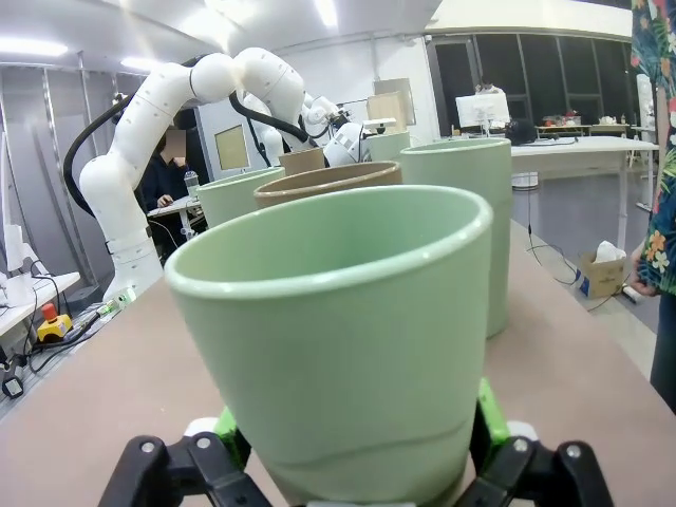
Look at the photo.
(1) distance point (285, 40) and point (451, 314)
Measure in inches. Roughly is fine.
Solution: 245
(2) Roughly how far is point (106, 399) from point (467, 256) in the actual scene? Measure in inches. Roughly is fine.
Solution: 15
(3) What's the distance from my viewpoint to point (451, 314)? Measure in inches. Roughly is fine.
Solution: 3
